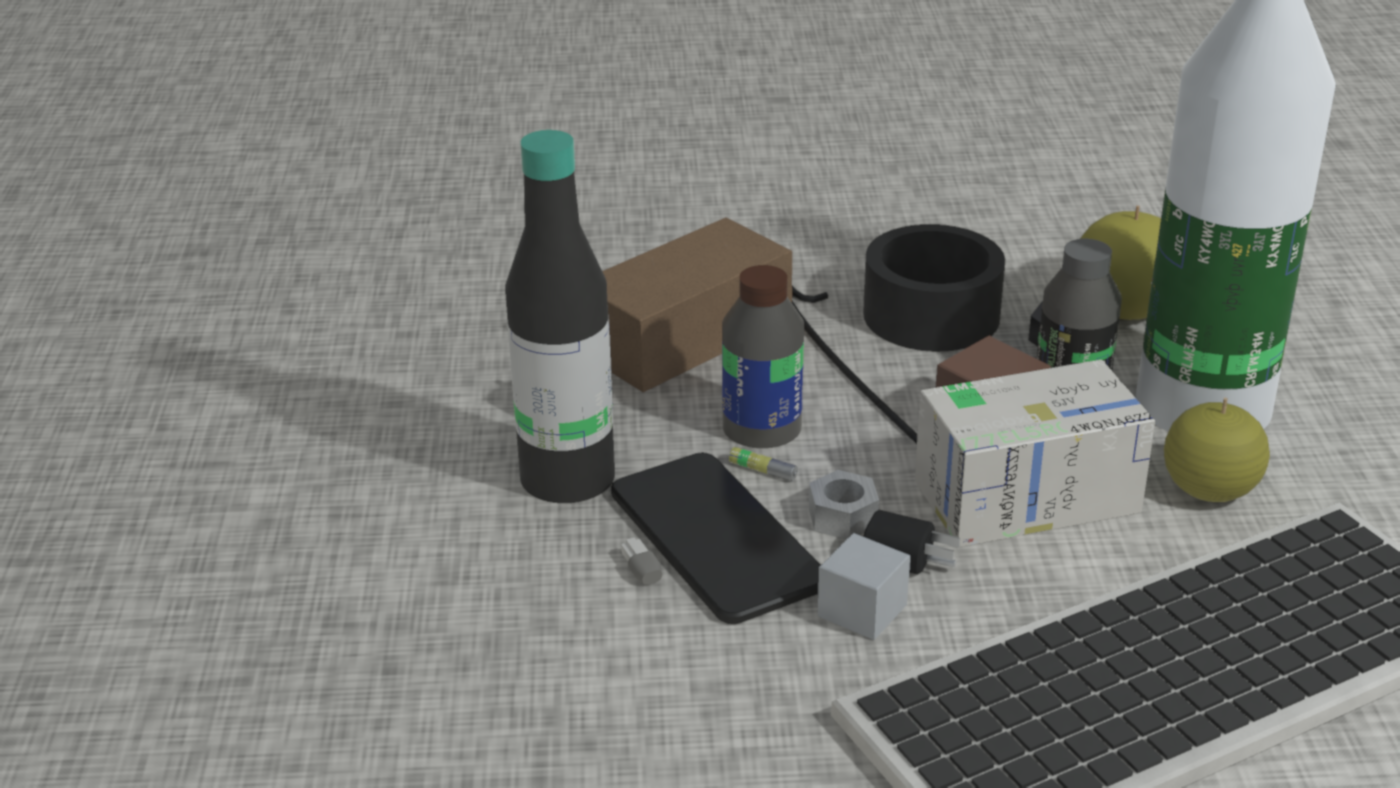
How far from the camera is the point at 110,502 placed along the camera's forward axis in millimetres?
1148

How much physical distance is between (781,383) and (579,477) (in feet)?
0.463

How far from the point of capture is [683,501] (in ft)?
3.703

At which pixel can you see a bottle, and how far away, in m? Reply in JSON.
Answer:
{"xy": [1080, 308], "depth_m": 1.177}

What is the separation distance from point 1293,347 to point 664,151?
54.3 cm

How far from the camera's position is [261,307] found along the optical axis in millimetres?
1344

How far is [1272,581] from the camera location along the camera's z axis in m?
1.045

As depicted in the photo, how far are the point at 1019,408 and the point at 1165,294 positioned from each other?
0.138 m

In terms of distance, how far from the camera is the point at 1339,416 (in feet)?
3.977

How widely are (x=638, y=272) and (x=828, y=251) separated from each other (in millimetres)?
199

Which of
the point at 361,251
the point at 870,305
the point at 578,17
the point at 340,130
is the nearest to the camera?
the point at 870,305

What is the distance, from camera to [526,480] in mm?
1147

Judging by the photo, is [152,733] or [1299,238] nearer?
[152,733]

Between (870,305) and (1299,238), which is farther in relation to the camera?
(870,305)

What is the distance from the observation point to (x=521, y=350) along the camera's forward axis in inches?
42.92

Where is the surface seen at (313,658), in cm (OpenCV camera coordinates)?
(-21.4, 14.6, 102.5)

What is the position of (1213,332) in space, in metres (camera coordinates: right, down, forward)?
(0.318, -0.038, 1.147)

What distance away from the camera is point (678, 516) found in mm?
1116
